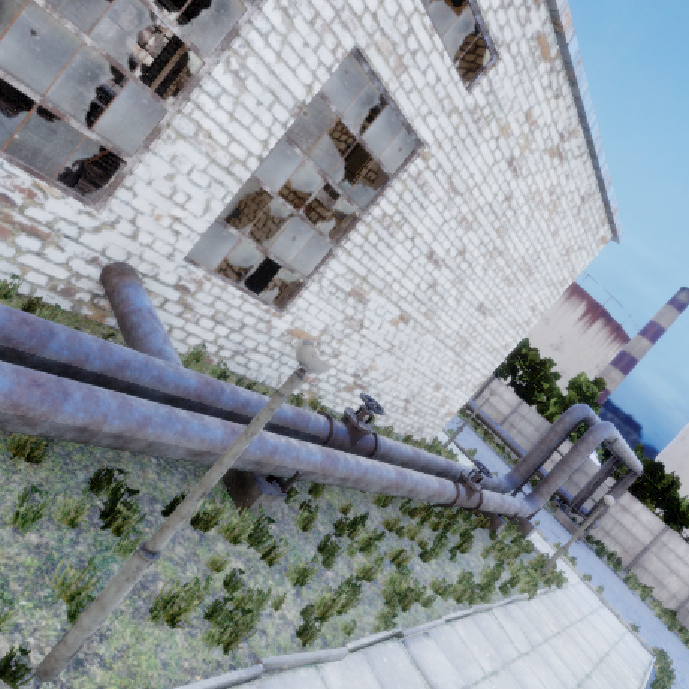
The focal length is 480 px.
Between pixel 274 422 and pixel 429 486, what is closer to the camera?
pixel 274 422

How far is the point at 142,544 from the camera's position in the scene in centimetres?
386

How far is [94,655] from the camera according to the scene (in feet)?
14.5

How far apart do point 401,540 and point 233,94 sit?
9.27 meters

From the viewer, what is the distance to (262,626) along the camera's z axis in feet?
19.4

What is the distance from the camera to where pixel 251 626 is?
5.37 m

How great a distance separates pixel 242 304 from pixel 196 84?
440 cm

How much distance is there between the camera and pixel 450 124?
10580 millimetres

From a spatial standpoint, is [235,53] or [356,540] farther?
[356,540]

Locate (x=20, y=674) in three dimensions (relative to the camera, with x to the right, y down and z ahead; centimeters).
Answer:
(-235, 241, 385)

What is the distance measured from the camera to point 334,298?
39.1 feet

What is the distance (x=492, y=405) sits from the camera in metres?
36.3

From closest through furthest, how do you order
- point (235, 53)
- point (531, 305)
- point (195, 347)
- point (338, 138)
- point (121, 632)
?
point (121, 632) → point (235, 53) → point (195, 347) → point (338, 138) → point (531, 305)

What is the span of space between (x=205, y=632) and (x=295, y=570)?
70.2 inches

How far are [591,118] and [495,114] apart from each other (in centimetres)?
365

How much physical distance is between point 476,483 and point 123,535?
9.25 m

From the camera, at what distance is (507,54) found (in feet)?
33.5

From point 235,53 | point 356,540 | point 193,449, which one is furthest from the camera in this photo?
point 356,540

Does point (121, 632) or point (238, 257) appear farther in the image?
point (238, 257)

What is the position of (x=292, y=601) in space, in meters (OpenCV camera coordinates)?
(-0.66, 3.40, 6.62)

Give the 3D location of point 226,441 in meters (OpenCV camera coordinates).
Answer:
(-1.46, 1.21, 6.24)

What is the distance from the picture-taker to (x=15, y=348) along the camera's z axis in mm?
5192

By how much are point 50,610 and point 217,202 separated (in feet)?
21.9
